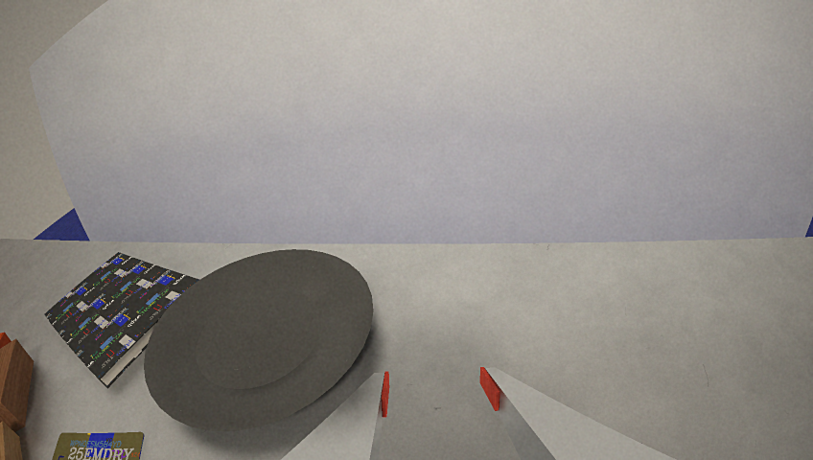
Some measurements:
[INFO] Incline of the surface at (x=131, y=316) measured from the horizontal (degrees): 0
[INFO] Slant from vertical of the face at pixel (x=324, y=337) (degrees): 64
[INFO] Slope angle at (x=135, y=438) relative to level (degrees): 0
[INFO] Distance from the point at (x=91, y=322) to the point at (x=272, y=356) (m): 0.196
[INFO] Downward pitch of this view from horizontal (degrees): 31
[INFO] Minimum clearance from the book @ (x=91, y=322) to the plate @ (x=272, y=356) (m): 0.006
